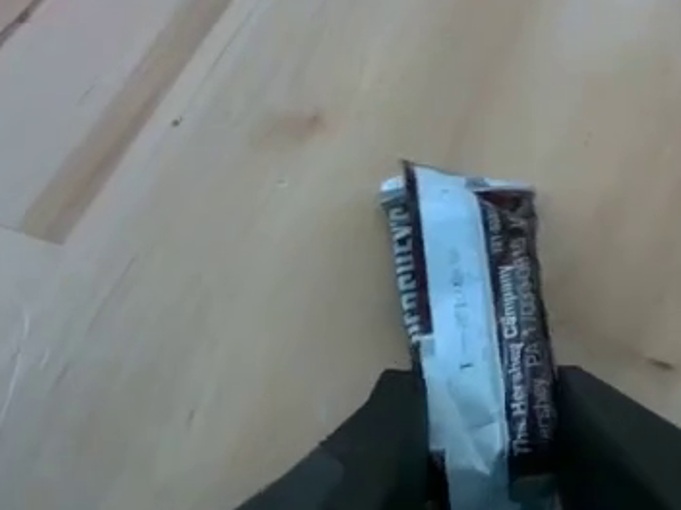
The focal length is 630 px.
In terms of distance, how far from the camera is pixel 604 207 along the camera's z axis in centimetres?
12.3

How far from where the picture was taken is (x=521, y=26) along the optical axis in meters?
0.151

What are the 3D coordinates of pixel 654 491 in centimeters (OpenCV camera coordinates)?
(3.2, 2.5, 6.0)

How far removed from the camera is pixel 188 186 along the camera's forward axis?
0.441ft

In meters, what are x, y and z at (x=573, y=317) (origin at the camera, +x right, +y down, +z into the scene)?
(0.044, 0.012, 0.112)

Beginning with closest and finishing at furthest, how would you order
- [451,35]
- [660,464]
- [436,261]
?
[660,464] → [436,261] → [451,35]

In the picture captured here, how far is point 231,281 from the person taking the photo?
123 millimetres

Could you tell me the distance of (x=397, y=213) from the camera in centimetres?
11.1

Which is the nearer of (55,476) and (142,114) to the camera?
(55,476)

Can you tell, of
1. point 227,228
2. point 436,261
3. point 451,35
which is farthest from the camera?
point 451,35

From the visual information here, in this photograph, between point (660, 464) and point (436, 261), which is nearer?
point (660, 464)

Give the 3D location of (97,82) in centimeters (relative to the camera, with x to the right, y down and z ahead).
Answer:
(-5.3, -3.8, 15.1)

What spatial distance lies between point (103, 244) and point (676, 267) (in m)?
0.112

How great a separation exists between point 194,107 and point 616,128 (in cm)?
9.3

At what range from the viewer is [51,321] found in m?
0.122

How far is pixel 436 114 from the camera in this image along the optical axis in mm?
139

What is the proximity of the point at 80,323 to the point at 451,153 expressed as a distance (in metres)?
0.079

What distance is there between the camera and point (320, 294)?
0.119 meters

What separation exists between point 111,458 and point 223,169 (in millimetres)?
60

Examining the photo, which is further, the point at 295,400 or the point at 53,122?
the point at 53,122

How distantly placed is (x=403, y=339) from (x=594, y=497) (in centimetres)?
4.6

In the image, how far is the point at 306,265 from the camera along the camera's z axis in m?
0.123

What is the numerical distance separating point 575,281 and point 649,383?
0.92 inches
